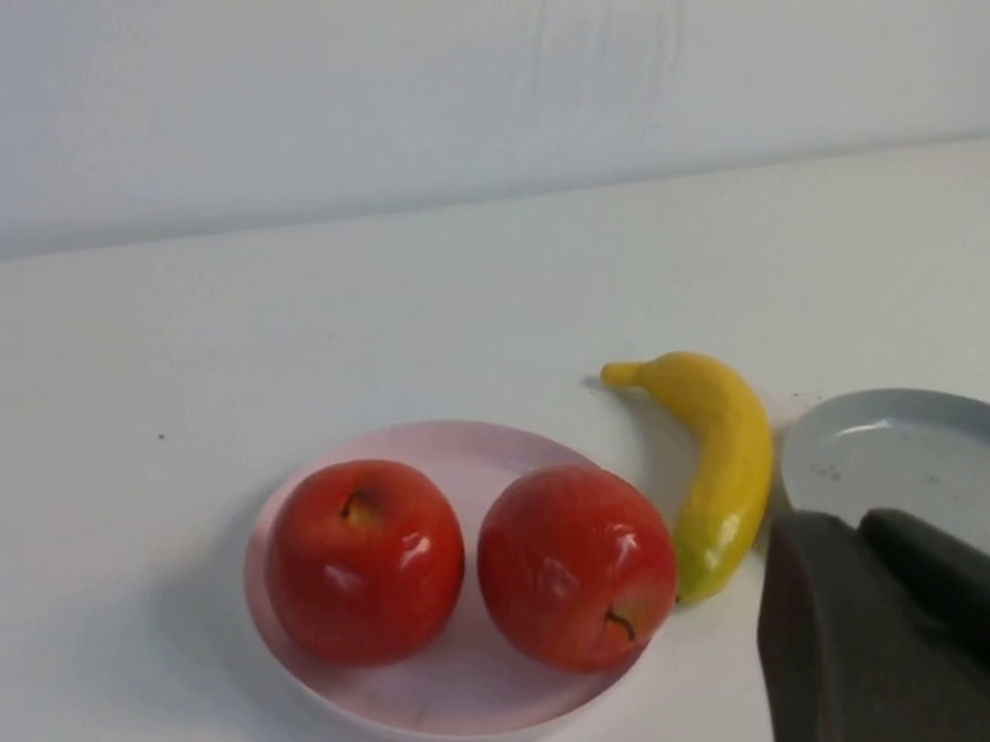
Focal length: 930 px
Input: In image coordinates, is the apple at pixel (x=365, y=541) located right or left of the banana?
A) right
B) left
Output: B)
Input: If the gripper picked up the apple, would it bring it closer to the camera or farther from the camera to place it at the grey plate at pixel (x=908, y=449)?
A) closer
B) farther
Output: B)
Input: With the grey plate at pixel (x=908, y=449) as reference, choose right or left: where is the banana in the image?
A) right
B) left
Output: B)
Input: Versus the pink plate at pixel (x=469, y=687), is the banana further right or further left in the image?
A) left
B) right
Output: B)
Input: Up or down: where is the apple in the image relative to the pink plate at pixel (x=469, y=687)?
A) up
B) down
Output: A)
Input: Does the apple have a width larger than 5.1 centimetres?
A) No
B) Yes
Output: B)
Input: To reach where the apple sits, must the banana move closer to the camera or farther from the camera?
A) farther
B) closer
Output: B)
